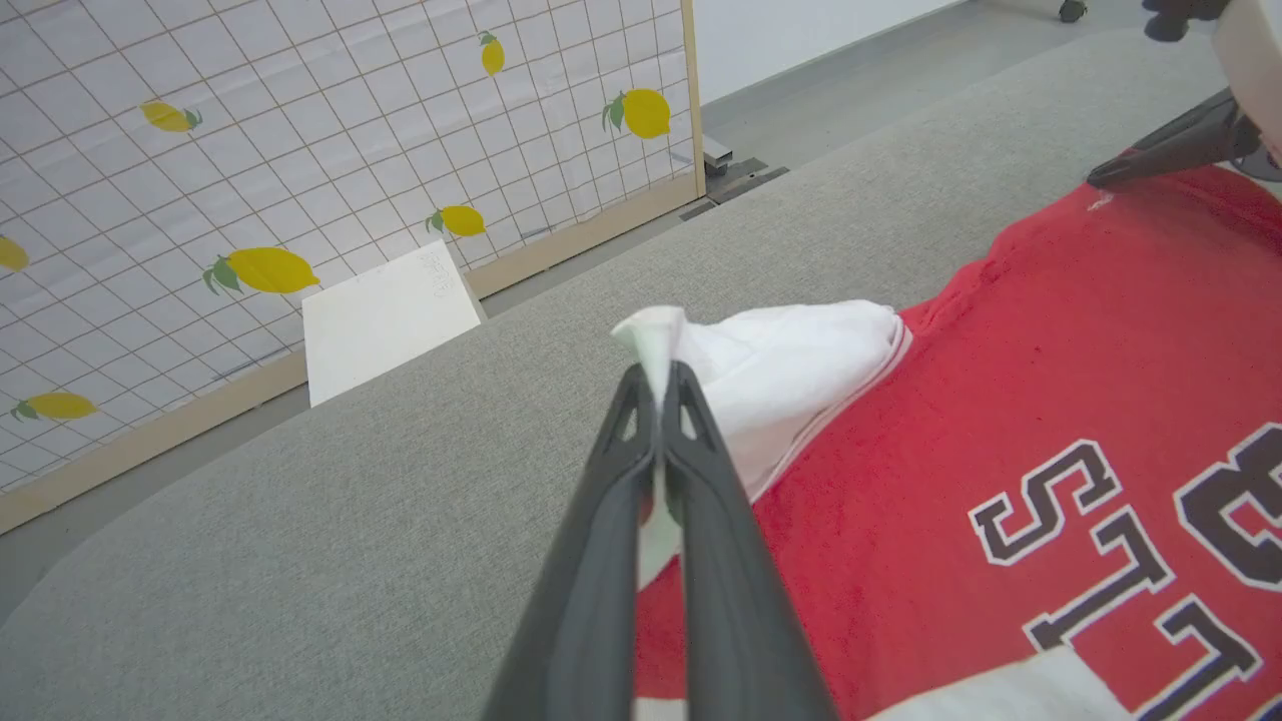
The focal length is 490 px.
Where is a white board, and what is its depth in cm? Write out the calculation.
Position in the image: (386, 321)
Endpoints: (305, 354), (464, 279)
Span in the image = √((464 − 305)² + (354 − 279)²) = 176 px
True span ≈ 22.8 cm
Distance from the camera = focal length × true span ÷ span in the image = 490 × 22.8 ÷ 176 = 63.5 cm
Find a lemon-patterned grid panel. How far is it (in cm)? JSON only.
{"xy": [299, 151], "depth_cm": 58.7}
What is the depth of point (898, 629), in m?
0.165
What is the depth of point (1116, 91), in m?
0.367
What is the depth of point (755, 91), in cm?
107.1
